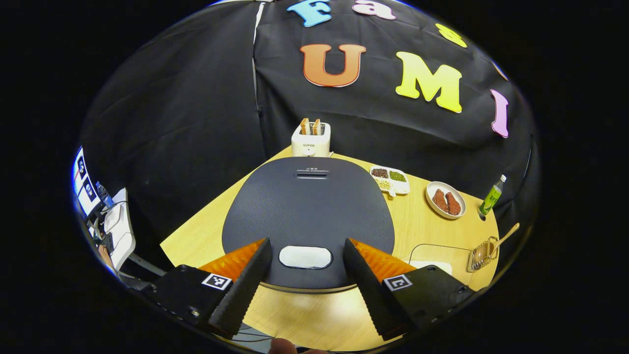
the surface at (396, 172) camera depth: 0.541 m.
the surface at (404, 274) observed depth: 0.068 m.
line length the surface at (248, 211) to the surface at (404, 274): 0.174 m.
